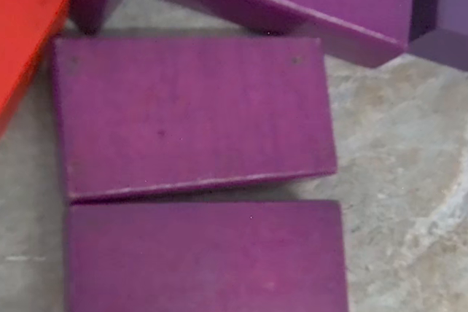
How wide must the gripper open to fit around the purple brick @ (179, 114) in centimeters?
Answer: 2.9
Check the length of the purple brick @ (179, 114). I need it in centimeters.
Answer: 5.8
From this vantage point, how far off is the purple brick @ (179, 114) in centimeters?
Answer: 9.8
